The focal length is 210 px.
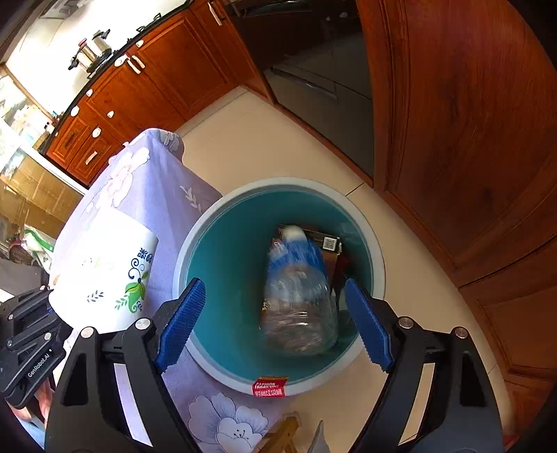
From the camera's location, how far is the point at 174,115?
1.09 meters

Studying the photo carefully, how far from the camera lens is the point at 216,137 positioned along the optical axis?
1072mm

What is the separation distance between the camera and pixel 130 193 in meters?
0.27

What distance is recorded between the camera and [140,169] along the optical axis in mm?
295

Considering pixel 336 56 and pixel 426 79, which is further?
pixel 336 56

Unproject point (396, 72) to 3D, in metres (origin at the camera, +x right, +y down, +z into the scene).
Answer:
(0.170, -0.213, 0.209)

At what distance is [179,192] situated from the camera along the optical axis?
0.38 metres

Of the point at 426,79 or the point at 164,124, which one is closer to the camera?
the point at 426,79

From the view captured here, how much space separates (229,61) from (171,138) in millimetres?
815

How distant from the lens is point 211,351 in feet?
0.66

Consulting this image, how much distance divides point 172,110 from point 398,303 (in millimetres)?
1437

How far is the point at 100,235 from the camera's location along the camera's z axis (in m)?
0.27

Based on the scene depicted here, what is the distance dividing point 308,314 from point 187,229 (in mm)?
232

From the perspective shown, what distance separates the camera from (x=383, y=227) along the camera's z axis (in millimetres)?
574

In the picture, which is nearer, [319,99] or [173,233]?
[173,233]

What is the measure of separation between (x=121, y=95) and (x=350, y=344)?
1405mm

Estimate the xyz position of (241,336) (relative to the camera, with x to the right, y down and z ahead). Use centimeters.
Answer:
(-5.2, 16.9, 28.8)
